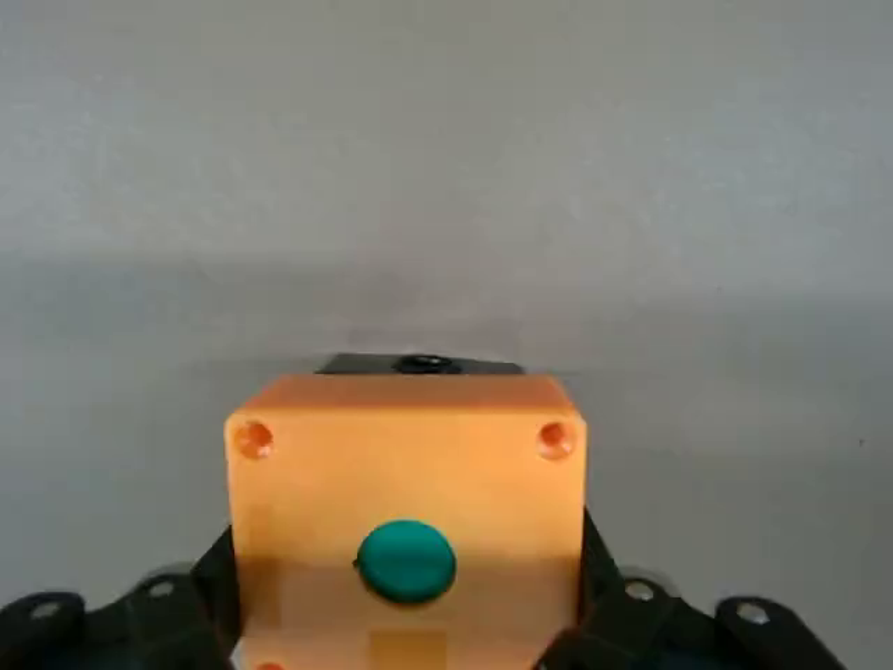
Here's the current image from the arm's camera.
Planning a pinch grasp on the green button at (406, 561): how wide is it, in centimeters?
2.1cm
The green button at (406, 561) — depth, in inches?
4.6in
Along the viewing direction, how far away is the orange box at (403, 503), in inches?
4.6in
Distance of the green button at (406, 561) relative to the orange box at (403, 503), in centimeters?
1.3cm
